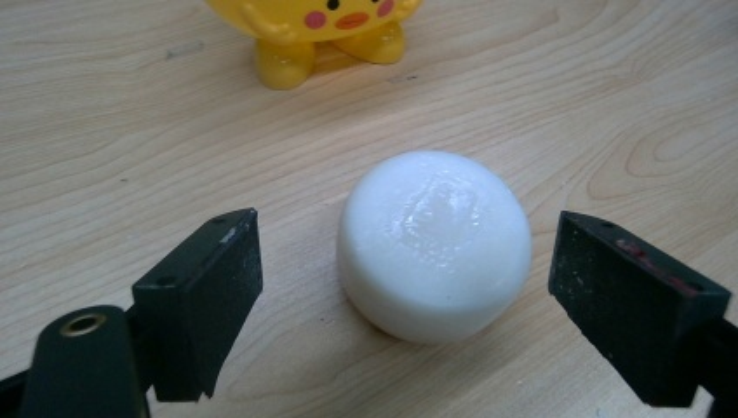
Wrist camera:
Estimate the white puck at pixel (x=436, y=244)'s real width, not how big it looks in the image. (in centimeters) That'd be about 6.3cm.
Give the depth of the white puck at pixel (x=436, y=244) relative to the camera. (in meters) Estimated at 0.116m.
